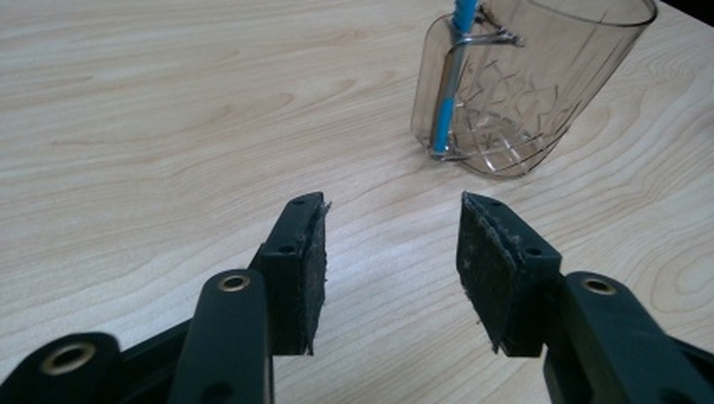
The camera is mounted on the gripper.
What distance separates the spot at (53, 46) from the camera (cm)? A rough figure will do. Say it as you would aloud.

twenty-five centimetres

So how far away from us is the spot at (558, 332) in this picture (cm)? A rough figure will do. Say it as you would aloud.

seven centimetres

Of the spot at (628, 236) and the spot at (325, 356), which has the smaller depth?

the spot at (325, 356)

